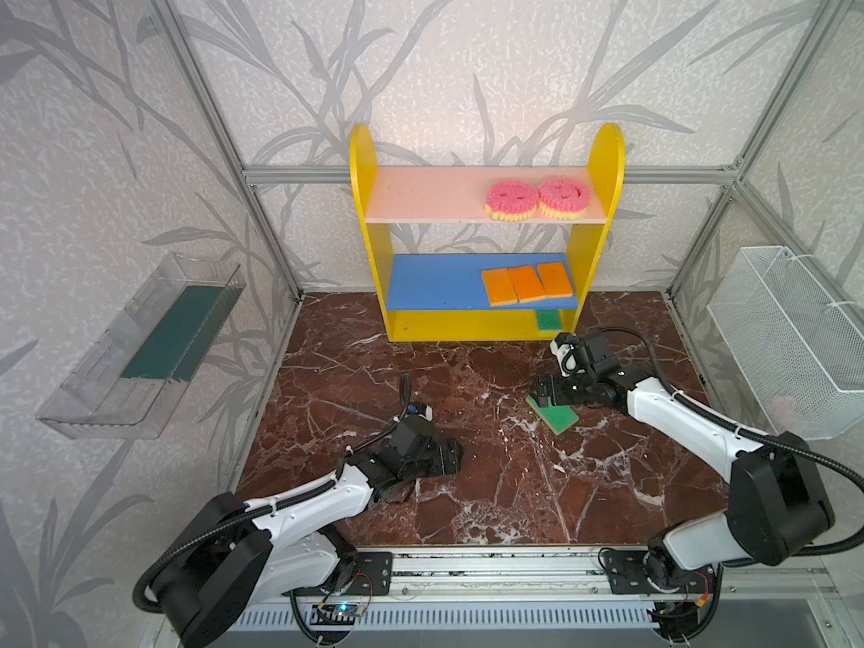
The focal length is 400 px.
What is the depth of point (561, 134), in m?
0.92
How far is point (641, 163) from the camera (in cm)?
97.2
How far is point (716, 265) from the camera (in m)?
1.09
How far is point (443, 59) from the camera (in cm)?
80.0
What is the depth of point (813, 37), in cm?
74.5
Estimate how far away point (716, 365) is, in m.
1.09
